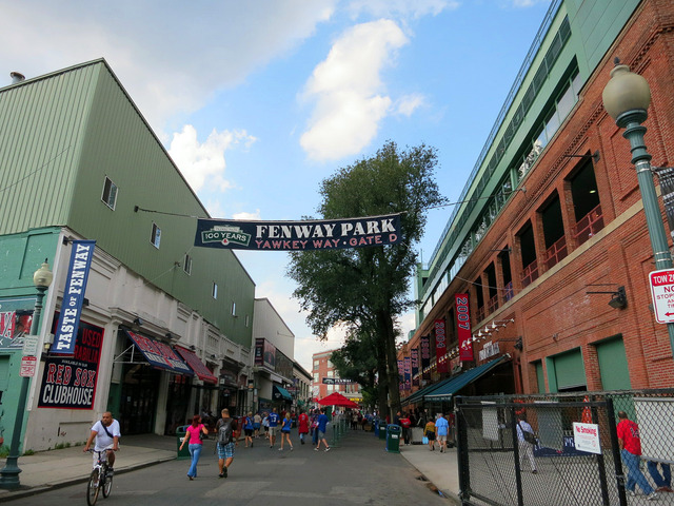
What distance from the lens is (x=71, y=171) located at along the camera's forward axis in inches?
661

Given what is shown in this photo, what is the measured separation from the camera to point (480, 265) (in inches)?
1077

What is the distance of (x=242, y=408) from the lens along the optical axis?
43.2 meters

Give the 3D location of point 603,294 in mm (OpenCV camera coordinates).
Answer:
(7796, 1215, 14148)

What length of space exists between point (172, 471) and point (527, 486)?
1031 cm

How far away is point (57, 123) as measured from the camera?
17.8 meters

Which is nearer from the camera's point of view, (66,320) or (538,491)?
(538,491)

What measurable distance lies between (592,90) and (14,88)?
20.9 metres

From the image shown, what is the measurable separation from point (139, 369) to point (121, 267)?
17.3ft

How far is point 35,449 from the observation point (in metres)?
14.5

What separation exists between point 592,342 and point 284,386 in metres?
54.8

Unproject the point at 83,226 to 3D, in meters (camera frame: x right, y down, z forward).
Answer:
(-8.96, -0.95, 17.14)

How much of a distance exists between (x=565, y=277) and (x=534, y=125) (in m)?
6.67

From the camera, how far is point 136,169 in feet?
70.9

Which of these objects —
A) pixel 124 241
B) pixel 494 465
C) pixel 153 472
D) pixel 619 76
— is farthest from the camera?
pixel 124 241

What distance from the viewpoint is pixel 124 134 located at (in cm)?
2047

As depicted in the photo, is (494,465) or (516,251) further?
(516,251)

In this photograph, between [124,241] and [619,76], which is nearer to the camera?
[619,76]

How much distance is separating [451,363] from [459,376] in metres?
7.64

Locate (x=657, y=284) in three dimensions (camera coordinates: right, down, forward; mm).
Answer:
(3250, 315, 4910)

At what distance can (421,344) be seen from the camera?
43.2m

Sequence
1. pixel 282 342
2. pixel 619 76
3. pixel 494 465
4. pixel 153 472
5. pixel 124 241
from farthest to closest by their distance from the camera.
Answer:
pixel 282 342 → pixel 124 241 → pixel 153 472 → pixel 494 465 → pixel 619 76

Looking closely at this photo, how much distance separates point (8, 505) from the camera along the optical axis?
8570 mm
